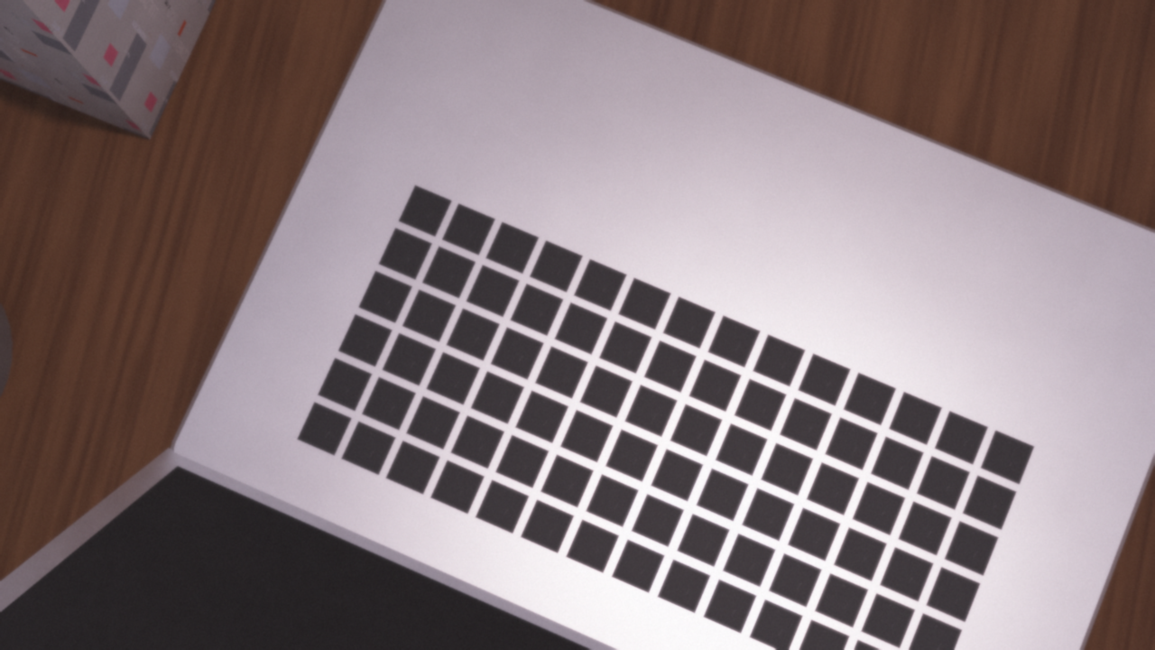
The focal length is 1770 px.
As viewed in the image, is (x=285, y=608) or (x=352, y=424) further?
(x=352, y=424)

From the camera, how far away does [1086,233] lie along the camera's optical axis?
0.697m

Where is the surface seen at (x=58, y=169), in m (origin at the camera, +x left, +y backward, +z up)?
(0.212, -0.723, 0.064)

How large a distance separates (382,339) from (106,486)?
124 millimetres

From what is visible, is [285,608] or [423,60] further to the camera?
[423,60]

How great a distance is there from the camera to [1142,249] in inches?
27.37

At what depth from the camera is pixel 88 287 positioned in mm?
714

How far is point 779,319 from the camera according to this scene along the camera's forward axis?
69.3 centimetres

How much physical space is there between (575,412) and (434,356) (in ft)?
0.196

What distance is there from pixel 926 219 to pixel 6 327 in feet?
1.210

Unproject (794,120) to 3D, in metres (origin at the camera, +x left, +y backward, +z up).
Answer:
(-0.087, -0.708, 0.082)

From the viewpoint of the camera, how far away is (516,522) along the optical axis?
680mm

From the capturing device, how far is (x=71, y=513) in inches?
27.45

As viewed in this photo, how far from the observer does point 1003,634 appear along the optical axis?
0.670 m

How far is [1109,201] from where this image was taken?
0.711 m

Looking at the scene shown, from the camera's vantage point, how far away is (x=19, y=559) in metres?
0.694

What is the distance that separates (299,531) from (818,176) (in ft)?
0.807

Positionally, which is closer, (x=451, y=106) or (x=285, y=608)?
(x=285, y=608)

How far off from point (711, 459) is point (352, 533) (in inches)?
5.57

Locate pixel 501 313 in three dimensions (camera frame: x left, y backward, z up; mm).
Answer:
(30, -695, 4)

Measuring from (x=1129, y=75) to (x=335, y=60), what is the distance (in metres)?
0.325
